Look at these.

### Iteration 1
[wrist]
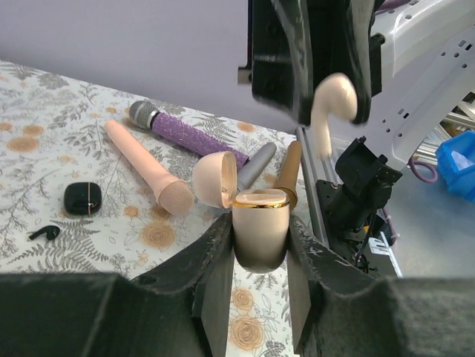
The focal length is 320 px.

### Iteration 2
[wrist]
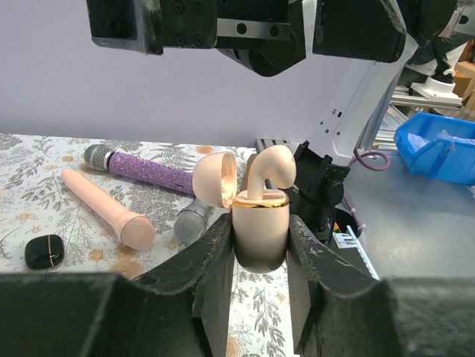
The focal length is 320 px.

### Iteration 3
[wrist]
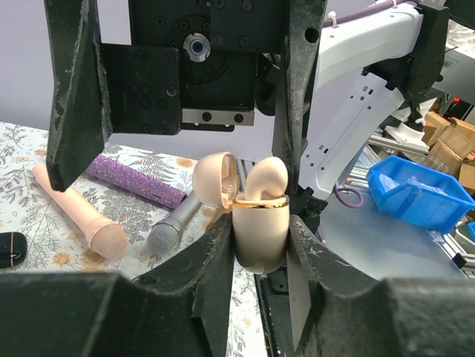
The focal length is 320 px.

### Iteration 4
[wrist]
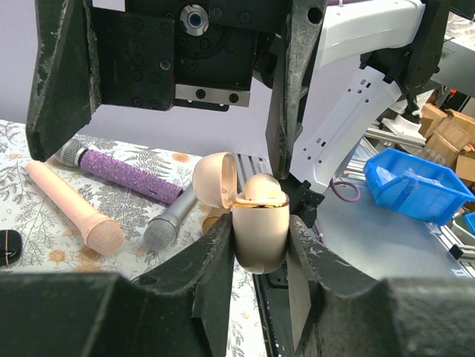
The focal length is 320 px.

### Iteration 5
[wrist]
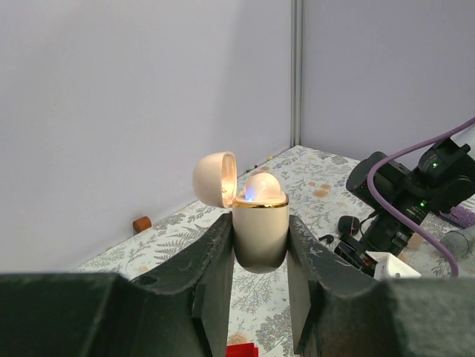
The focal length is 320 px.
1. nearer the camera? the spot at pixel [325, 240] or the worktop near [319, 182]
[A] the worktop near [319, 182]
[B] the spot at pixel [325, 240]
[B]
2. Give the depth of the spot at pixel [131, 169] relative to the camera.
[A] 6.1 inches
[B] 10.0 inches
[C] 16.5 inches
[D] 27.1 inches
[D]
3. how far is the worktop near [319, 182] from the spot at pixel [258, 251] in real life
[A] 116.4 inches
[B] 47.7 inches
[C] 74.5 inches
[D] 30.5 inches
[D]
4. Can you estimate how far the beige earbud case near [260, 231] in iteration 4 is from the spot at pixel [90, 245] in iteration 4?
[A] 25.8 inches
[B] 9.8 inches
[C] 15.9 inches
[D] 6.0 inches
[C]
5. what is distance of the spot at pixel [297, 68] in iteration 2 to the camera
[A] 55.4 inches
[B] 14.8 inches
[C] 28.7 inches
[C]
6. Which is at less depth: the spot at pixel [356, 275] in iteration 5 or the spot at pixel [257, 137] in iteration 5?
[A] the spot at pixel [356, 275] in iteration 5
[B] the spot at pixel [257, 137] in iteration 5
[A]
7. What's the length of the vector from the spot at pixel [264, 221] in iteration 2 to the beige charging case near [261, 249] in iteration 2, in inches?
0.4 inches
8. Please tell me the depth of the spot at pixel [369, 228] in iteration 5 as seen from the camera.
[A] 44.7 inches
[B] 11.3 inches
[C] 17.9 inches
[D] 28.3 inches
[C]
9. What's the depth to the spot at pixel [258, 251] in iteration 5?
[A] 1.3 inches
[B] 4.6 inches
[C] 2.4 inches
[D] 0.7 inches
[B]
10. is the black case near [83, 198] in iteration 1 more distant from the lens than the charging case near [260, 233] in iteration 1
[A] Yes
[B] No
[A]
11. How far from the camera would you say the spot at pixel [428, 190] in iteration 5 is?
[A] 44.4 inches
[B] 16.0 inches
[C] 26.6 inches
[B]
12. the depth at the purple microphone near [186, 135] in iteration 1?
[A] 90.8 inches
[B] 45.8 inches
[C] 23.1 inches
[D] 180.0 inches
[C]
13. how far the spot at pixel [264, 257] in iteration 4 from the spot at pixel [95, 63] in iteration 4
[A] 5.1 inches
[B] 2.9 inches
[A]
